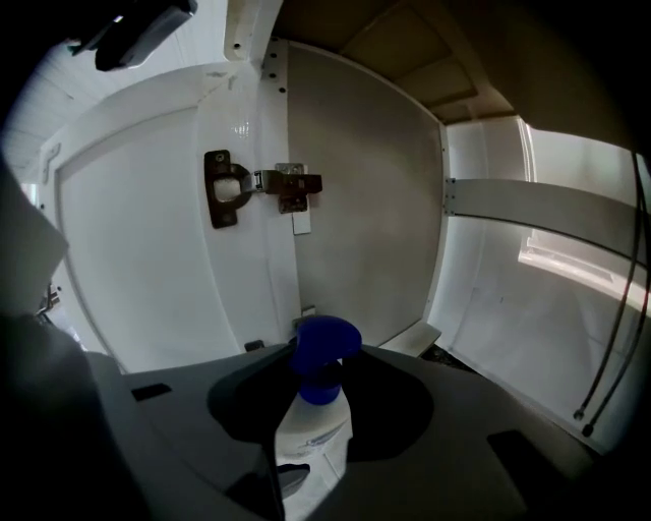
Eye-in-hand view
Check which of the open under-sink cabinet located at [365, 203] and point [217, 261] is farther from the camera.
The open under-sink cabinet located at [365, 203]
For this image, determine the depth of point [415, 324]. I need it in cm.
37.2 centimetres
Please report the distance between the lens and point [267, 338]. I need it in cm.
15.4 centimetres
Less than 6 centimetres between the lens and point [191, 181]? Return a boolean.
False
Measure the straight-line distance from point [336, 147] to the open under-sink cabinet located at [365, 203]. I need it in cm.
8.1 centimetres
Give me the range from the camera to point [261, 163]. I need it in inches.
4.8 inches
